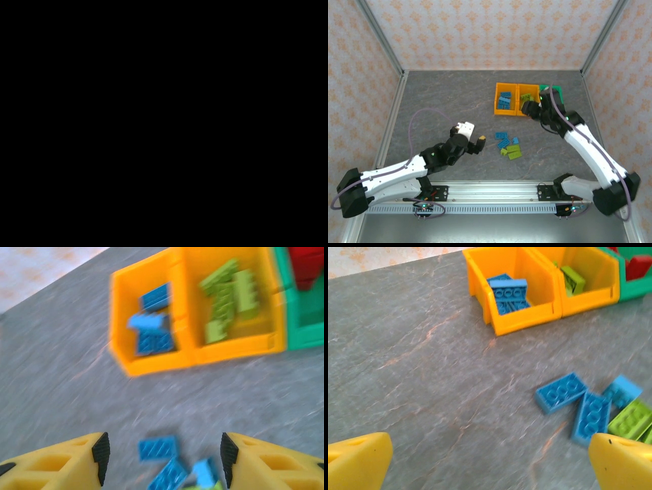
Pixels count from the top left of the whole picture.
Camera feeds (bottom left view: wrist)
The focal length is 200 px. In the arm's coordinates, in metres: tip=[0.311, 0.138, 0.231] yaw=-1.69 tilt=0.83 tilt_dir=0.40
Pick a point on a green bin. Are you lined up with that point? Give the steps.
Green bin: pixel (304, 336)
Going straight down, the gripper lands at: (237, 423)
Offset right in the image ≈ 0.089 m
Offset up in the image ≈ 0.101 m
Image right, in the arm's axes = (cos(yaw), sin(yaw)) = (cos(-1.69), sin(-1.69)) = (-0.119, -0.993)
Image up, in the arm's axes = (-sin(yaw), cos(yaw)) = (0.993, -0.119)
Move = offset right · image right + offset up · image up = 0.089 · (-0.119, -0.993) + 0.101 · (0.993, -0.119) = (0.090, -0.100) m
New position = tip + move = (0.311, 0.138) + (0.090, -0.100) = (0.401, 0.038) m
Distance to move = √(0.090² + (-0.100)²) = 0.135 m
Lined up (within 0.02 m)? 0.135 ≥ 0.02, so no
